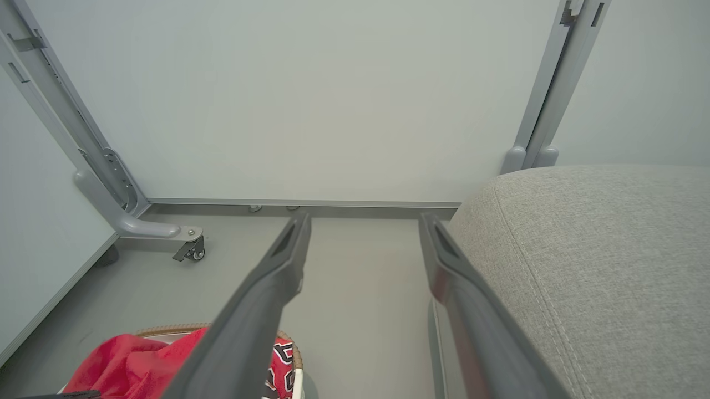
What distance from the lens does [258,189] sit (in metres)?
0.702

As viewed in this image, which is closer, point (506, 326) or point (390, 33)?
point (506, 326)

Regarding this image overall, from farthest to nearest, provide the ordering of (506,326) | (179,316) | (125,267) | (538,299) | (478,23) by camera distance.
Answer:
(125,267) > (179,316) > (478,23) > (538,299) > (506,326)

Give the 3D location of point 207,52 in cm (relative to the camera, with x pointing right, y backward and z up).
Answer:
(-27.5, -50.1, 27.5)

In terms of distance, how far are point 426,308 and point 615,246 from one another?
38.4cm

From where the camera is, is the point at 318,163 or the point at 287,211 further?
the point at 287,211

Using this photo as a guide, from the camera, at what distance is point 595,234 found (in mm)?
229

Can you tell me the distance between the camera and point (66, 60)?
0.519 metres

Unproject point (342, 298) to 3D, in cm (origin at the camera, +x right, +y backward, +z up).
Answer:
(-2.5, -57.3, -21.0)

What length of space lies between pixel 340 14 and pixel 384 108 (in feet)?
0.590

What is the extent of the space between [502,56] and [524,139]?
0.182m

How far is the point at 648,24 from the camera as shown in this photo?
1.354 ft

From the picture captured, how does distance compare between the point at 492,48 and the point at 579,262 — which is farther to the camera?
the point at 492,48

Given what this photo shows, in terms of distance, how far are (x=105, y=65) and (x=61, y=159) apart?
20.8cm

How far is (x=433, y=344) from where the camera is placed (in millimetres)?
491

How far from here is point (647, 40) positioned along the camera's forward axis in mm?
427

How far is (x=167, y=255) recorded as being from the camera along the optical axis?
690 mm

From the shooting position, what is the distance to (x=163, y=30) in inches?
18.87

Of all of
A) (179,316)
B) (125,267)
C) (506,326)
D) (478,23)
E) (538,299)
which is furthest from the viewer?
(125,267)

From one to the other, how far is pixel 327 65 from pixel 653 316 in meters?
0.527

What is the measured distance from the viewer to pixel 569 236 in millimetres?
235

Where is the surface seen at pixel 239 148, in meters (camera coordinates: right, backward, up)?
(-0.266, -0.626, 0.117)

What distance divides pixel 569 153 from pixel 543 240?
457mm
